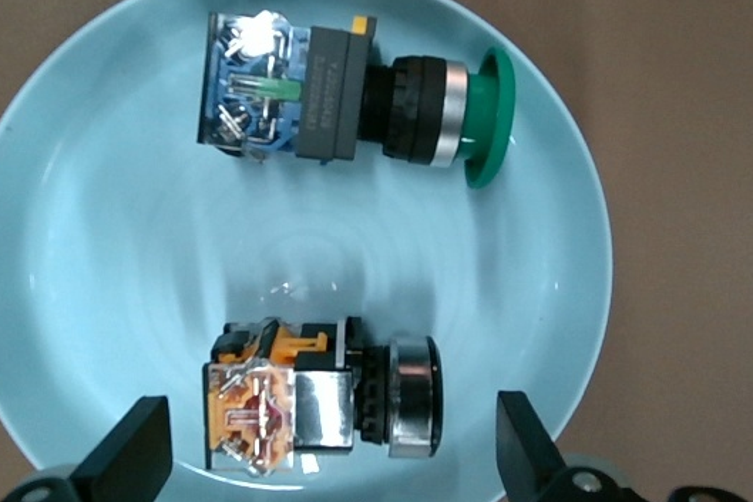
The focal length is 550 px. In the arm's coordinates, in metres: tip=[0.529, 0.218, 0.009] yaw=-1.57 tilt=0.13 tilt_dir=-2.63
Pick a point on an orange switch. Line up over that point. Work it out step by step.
Orange switch: at (325, 397)
Going straight down, the gripper lands at: (337, 405)
Gap right in the picture ≈ -0.003 m
Gap up in the picture ≈ 0.008 m
Picture right, in the arm's axes = (cos(yaw), sin(yaw)) = (cos(-1.57), sin(-1.57)) = (0.001, -1.000)
Picture up, in the arm's axes = (-sin(yaw), cos(yaw)) = (1.000, 0.001)
Move = gap right × picture right + gap up × picture up = -0.003 × (0.001, -1.000) + 0.008 × (1.000, 0.001) = (0.008, 0.003) m
Target = tip + move = (0.529, 0.218) + (0.008, 0.003) = (0.537, 0.221) m
Distance to move = √(0.008² + 0.003²) = 0.009 m
Lined up before moving (within 0.02 m)? 0.009 < 0.02, so yes
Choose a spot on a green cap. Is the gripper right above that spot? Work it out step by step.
Green cap: at (490, 117)
Going straight down, the gripper lands at: (337, 405)
Gap right in the picture ≈ 0.042 m
Gap up in the picture ≈ 0.084 m
Picture right, in the arm's axes = (cos(yaw), sin(yaw)) = (cos(-1.57), sin(-1.57)) = (0.001, -1.000)
Picture up, in the arm's axes = (-sin(yaw), cos(yaw)) = (1.000, 0.001)
Move = gap right × picture right + gap up × picture up = 0.042 × (0.001, -1.000) + 0.084 × (1.000, 0.001) = (0.084, -0.042) m
Target = tip + move = (0.529, 0.218) + (0.084, -0.042) = (0.613, 0.176) m
Distance to move = √(0.084² + (-0.042)²) = 0.094 m
Lined up (within 0.02 m)? 0.094 ≥ 0.02, so no
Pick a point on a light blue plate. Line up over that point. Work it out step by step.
Light blue plate: at (56, 134)
Going straight down, the gripper lands at: (337, 405)
Gap right in the picture ≈ -0.077 m
Gap up in the picture ≈ 0.081 m
Picture right, in the arm's axes = (cos(yaw), sin(yaw)) = (cos(-1.57), sin(-1.57)) = (0.001, -1.000)
Picture up, in the arm's axes = (-sin(yaw), cos(yaw)) = (1.000, 0.001)
Move = gap right × picture right + gap up × picture up = -0.077 × (0.001, -1.000) + 0.081 × (1.000, 0.001) = (0.081, 0.077) m
Target = tip + move = (0.529, 0.218) + (0.081, 0.077) = (0.610, 0.295) m
Distance to move = √(0.081² + 0.077²) = 0.112 m
Lined up before moving (within 0.02 m)? 0.112 ≥ 0.02, so no
